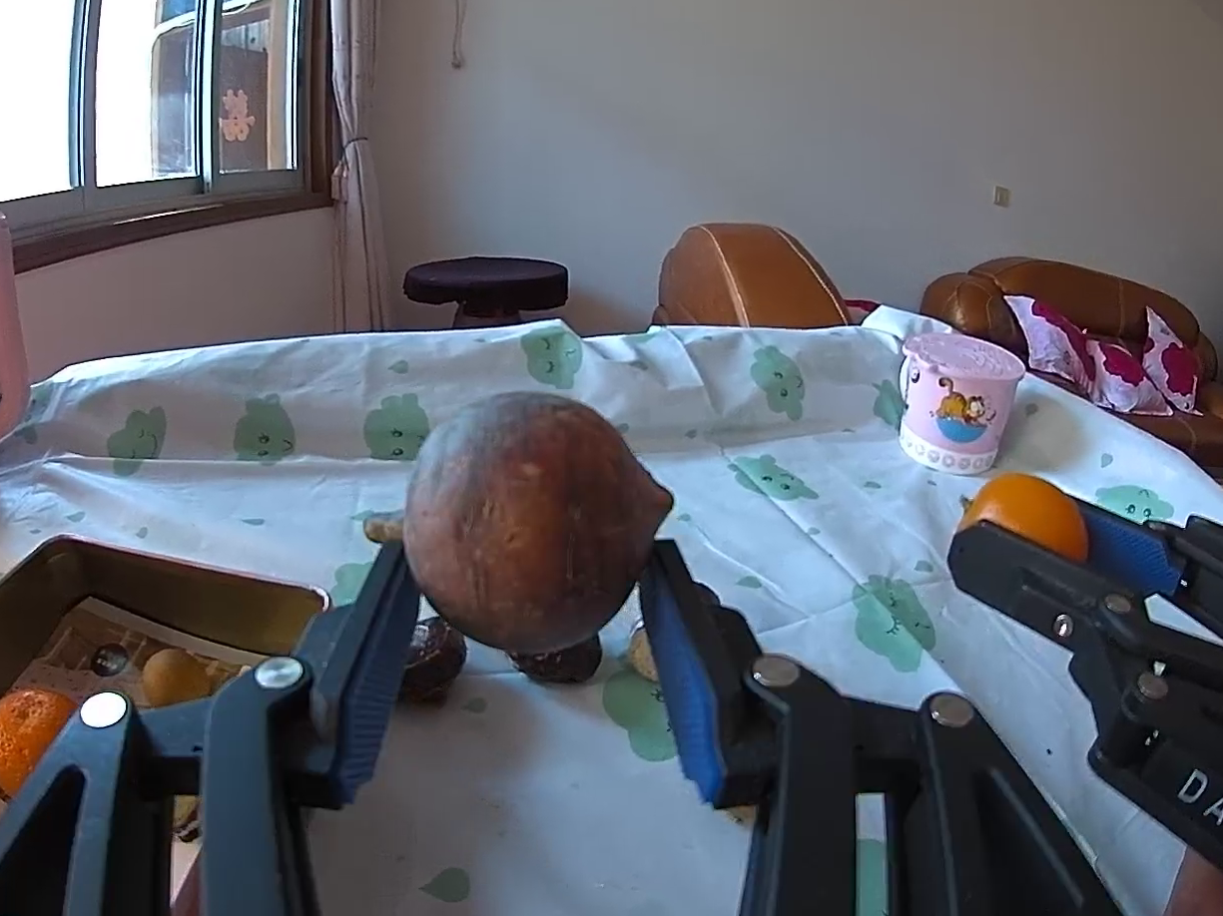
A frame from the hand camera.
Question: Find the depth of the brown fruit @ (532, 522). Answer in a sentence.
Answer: The range from the camera to the brown fruit @ (532, 522) is 9.5 centimetres.

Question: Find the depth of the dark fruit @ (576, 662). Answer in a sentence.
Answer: The range from the camera to the dark fruit @ (576, 662) is 21.3 centimetres.

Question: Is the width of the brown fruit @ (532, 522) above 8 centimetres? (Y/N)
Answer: N

